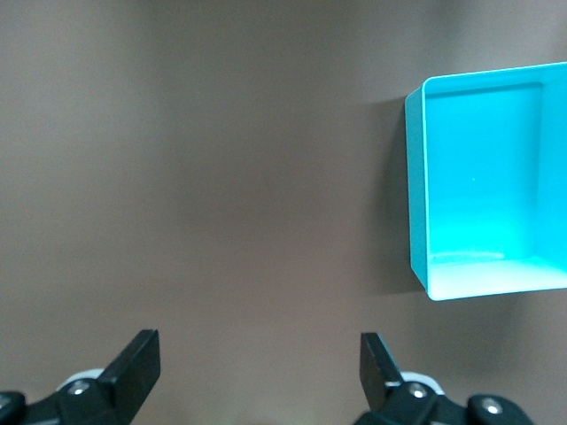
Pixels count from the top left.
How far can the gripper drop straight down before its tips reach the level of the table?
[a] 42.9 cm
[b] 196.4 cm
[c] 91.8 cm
a
